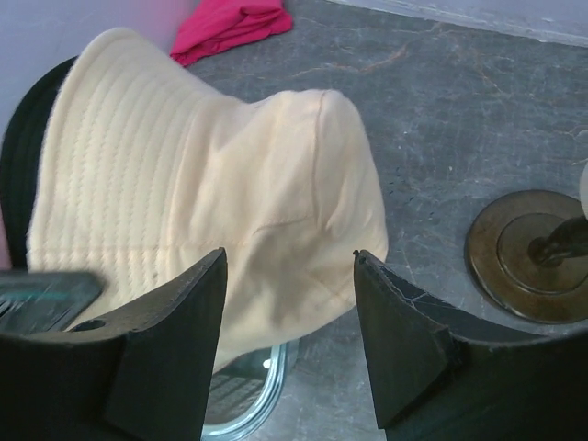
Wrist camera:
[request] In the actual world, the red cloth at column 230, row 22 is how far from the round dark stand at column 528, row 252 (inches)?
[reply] 21.3 in
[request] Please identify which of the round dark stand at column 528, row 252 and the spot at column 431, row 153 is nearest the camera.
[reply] the round dark stand at column 528, row 252
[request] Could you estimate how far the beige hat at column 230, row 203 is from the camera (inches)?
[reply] 7.1 in
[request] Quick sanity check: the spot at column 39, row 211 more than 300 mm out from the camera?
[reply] no
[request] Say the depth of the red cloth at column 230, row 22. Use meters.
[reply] 0.575 m
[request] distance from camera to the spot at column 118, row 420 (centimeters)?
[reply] 6.3 cm
